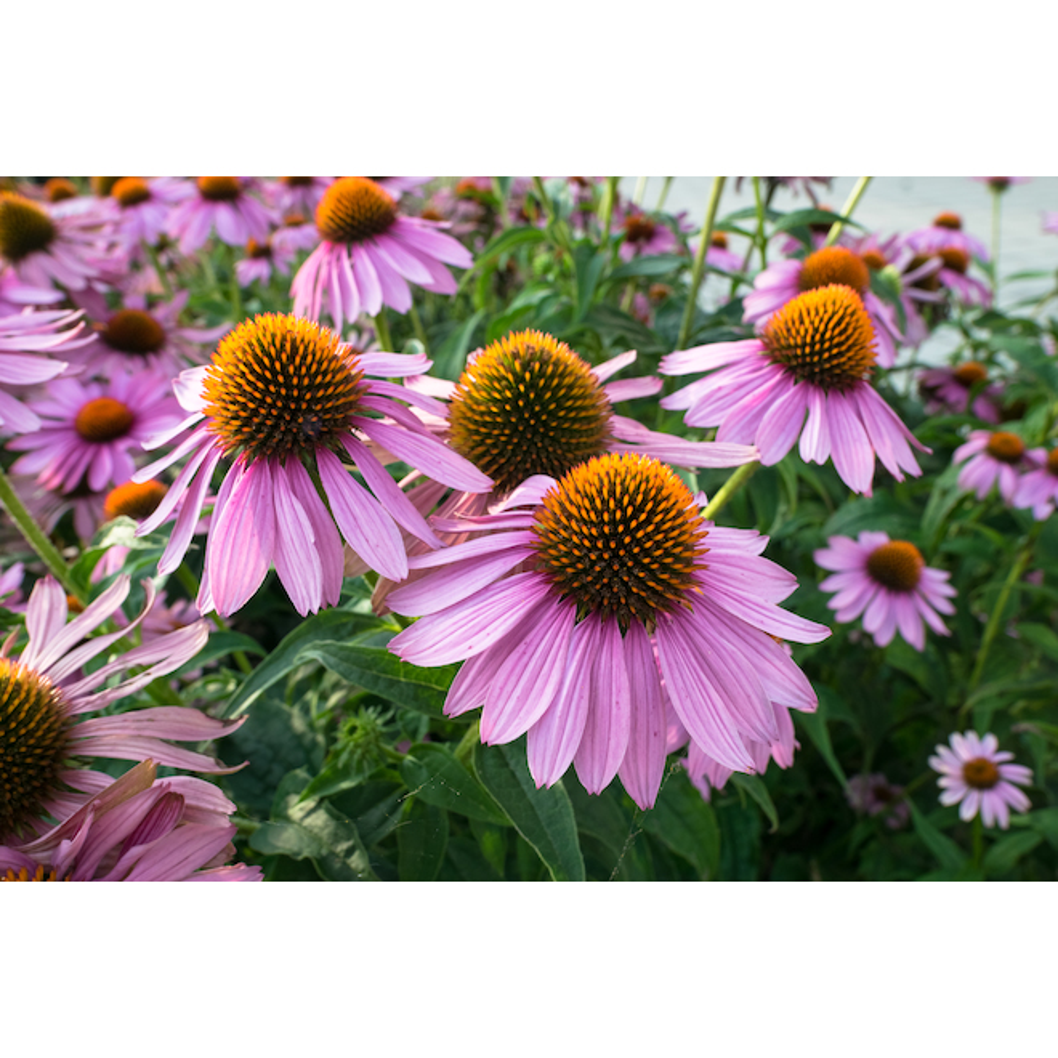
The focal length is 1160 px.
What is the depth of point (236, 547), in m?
0.235
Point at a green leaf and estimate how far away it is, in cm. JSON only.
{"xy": [385, 674], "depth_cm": 25.6}
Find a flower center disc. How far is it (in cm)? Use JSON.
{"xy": [621, 539], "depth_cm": 23.2}
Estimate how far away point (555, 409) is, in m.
0.266
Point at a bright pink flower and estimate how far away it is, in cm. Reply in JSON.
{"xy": [608, 627], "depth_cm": 23.3}
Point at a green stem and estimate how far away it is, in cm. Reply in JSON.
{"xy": [699, 260], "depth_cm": 43.1}
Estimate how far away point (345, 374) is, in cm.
25.0
